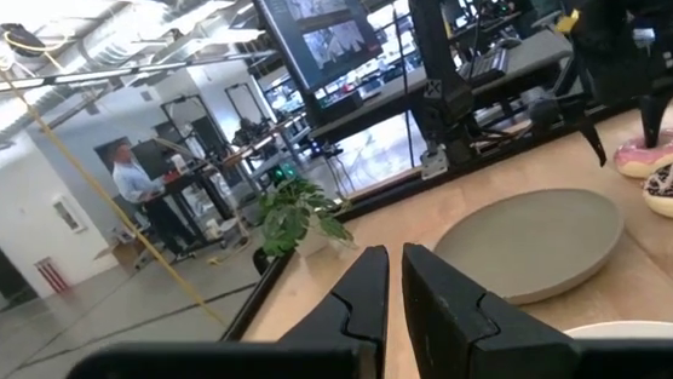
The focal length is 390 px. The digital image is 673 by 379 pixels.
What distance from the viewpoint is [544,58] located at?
0.937 meters

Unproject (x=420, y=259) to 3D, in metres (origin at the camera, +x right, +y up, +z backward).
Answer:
(0.020, -0.017, -0.093)

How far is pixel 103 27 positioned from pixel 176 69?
0.756 meters

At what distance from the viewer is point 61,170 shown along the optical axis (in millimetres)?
4387

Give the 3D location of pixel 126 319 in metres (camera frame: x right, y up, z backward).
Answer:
(-1.678, -1.037, -3.203)

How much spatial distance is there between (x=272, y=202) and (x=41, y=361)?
11.375 ft

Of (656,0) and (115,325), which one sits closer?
(656,0)

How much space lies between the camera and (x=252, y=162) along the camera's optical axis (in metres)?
4.072

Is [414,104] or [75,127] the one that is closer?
[414,104]

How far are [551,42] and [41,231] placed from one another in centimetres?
519.9

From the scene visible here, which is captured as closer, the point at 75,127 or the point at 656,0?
the point at 656,0

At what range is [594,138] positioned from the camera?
0.451 metres

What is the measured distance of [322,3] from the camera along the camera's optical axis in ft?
4.312

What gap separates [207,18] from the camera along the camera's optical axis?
4.349 meters

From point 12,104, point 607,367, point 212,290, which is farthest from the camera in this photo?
point 12,104

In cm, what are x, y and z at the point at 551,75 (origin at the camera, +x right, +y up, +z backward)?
(53.3, 28.2, -93.9)

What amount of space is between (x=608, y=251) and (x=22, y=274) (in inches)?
220.63

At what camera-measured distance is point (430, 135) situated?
0.716m

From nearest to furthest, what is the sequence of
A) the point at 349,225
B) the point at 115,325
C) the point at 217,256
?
1. the point at 349,225
2. the point at 115,325
3. the point at 217,256

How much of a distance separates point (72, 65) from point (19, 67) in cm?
43.4

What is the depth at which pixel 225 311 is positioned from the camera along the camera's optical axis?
8.102ft

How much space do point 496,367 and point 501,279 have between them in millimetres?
374

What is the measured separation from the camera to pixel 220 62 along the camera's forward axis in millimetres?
4466
